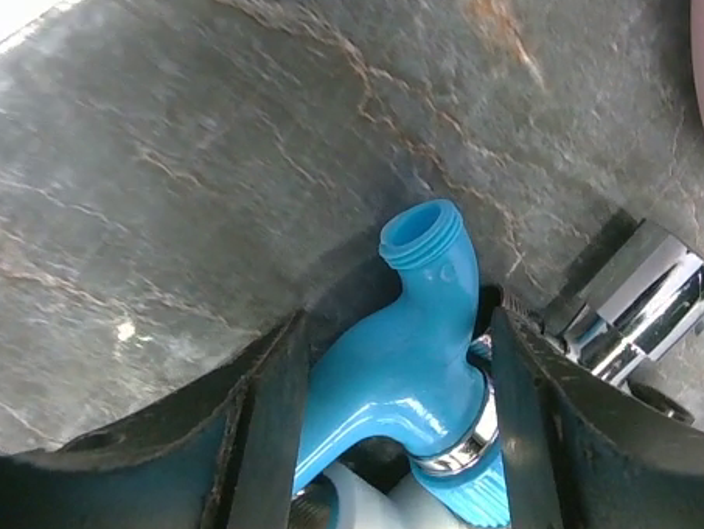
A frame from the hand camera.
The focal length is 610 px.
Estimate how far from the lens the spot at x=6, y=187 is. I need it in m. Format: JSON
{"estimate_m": 0.122}
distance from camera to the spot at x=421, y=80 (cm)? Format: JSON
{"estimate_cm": 13.5}
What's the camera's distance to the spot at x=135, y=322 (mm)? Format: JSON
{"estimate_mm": 143}
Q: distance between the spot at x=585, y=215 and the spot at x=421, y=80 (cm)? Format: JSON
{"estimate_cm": 6.5}
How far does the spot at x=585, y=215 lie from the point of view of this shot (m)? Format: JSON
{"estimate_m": 0.165}
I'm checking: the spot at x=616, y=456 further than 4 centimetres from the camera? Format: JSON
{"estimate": true}
